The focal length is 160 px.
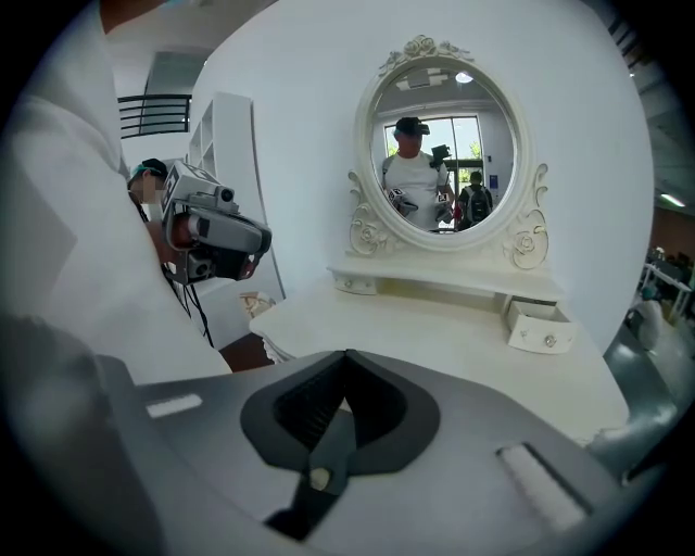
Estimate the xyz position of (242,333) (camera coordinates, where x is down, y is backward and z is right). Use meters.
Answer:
(0.356, -0.875, -0.654)

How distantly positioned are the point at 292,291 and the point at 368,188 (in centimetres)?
80.9

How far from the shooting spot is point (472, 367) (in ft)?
0.806

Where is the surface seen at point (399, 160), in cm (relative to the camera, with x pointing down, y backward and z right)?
(-37.8, -45.8, 16.2)

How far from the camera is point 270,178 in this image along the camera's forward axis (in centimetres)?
77.6

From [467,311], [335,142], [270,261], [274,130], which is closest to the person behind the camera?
[467,311]

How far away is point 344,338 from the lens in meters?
0.374

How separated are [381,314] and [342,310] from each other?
116 millimetres

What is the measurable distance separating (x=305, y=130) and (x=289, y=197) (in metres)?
0.323

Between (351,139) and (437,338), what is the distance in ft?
2.208

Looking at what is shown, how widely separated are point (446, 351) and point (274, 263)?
3.392 ft

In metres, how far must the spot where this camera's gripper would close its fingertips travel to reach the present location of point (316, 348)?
0.275

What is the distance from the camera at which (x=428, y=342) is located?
12.94 inches

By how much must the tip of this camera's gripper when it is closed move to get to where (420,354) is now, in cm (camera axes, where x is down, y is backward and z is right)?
(10.8, -19.6, 15.4)

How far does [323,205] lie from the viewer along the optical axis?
67.2 centimetres

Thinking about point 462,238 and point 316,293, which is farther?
point 316,293

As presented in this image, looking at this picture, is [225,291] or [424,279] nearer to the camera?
[424,279]

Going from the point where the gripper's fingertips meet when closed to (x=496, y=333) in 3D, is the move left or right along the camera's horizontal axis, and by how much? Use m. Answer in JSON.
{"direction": "right", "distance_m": 0.358}

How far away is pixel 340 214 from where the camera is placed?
2.114 ft

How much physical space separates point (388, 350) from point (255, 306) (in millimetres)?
789

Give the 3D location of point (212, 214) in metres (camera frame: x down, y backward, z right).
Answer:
(-0.063, -0.134, -0.140)

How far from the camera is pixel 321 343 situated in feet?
1.185

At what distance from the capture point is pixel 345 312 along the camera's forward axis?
0.471m

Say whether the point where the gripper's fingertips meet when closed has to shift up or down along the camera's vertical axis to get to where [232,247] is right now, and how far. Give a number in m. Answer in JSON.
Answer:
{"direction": "up", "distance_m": 0.082}

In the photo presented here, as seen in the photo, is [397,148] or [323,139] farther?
[323,139]

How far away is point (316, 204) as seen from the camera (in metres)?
0.689

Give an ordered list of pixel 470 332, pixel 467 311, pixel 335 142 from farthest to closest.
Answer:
pixel 335 142, pixel 467 311, pixel 470 332
